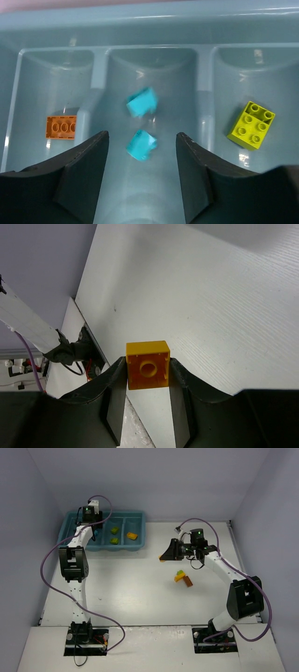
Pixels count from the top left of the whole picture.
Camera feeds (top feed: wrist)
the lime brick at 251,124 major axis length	5.0 centimeters
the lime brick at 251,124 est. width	3.3 centimeters
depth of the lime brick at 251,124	20.2 centimeters
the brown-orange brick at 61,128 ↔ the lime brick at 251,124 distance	23.6 centimeters
